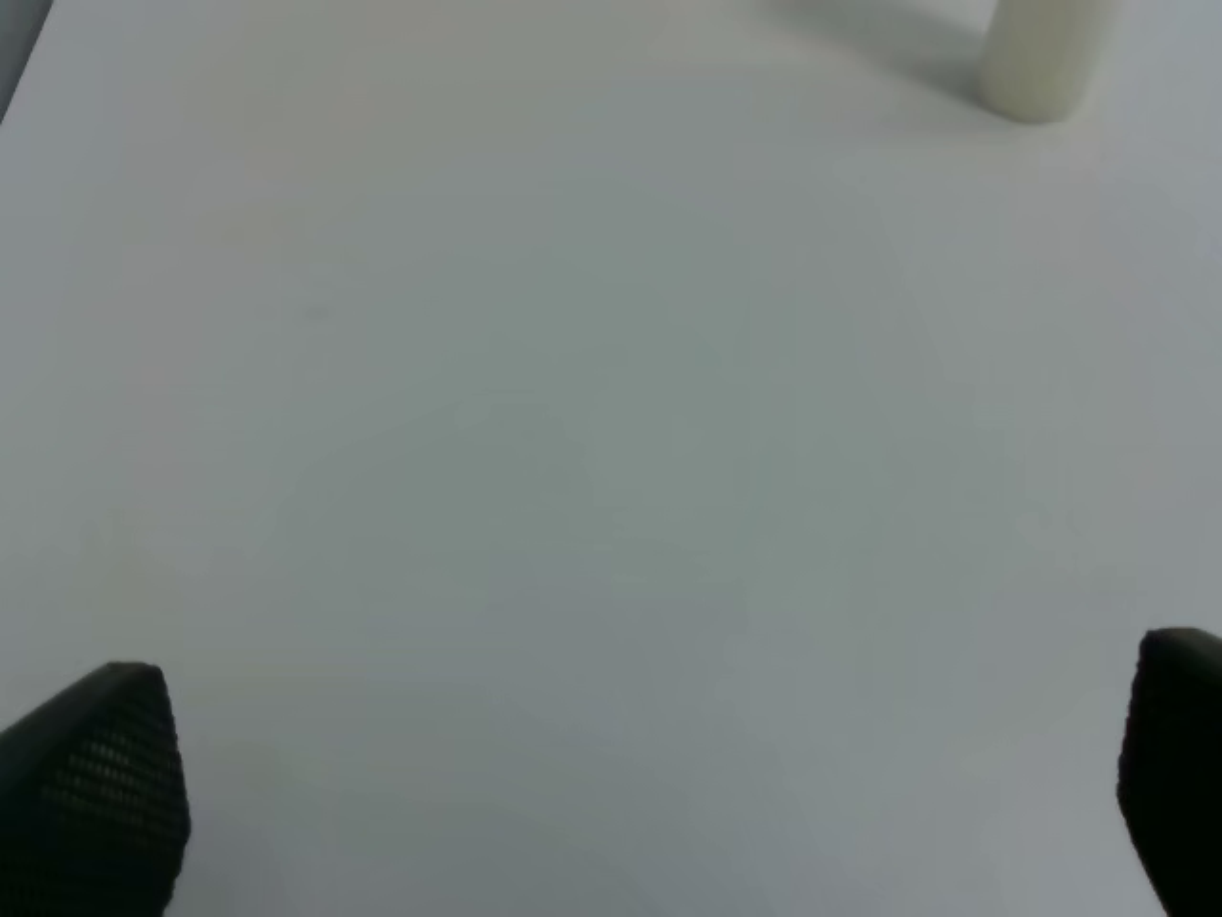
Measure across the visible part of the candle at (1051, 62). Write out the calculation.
True size ≈ 4.9 cm
Opposite edges: (978, 62), (1098, 62)
Size in the image = 1098 - 978 = 120 px
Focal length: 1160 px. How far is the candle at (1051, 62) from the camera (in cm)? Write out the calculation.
Depth = focal length × true size / size in the image = 1160 × 4.9 / 120 = 47.4 cm
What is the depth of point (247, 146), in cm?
50.0
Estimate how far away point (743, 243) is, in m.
0.478
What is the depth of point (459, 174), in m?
0.495
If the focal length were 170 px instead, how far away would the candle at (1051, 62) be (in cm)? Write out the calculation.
Depth = focal length × true size / size in the image = 170 × 4.9 / 120 = 6.9 cm
